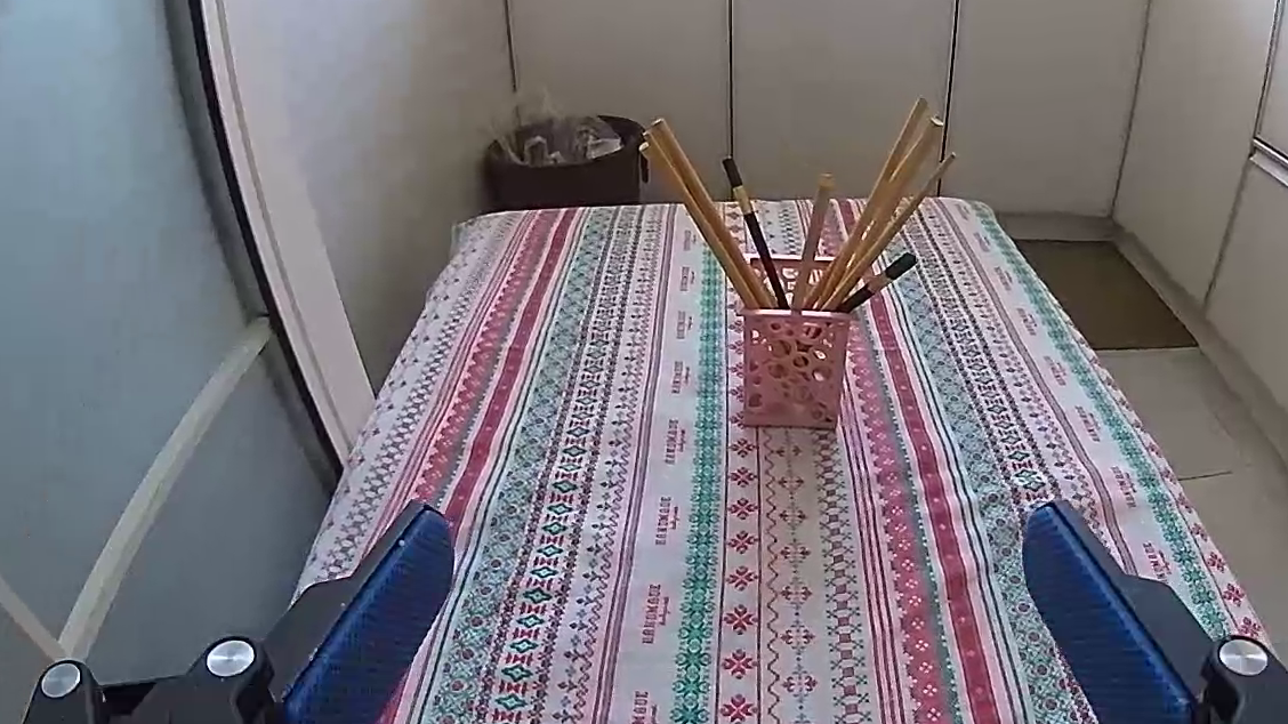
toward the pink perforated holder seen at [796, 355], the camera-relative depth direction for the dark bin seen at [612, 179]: closer
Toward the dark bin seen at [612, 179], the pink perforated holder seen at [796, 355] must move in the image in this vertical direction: up.
